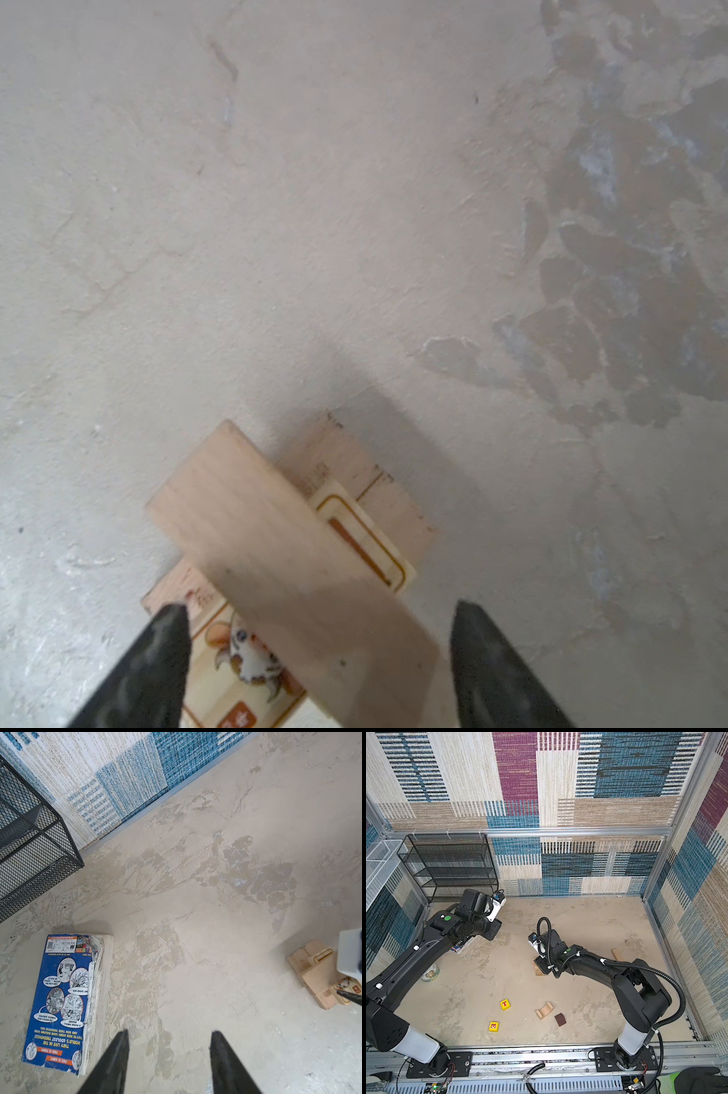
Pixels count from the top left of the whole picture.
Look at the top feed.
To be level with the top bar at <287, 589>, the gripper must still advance 0.4 in.
